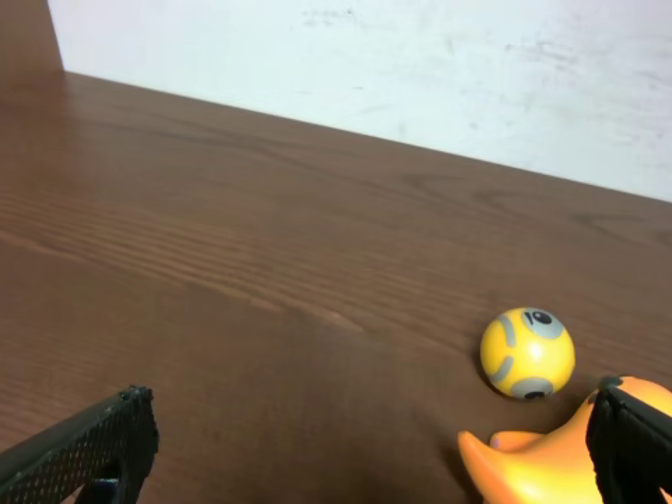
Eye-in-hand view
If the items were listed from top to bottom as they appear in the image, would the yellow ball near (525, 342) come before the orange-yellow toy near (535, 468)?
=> Yes
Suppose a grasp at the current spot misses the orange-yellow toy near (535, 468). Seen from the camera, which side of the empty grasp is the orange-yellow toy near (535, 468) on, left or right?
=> Right
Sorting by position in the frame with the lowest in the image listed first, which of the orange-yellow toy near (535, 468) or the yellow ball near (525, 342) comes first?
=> The orange-yellow toy
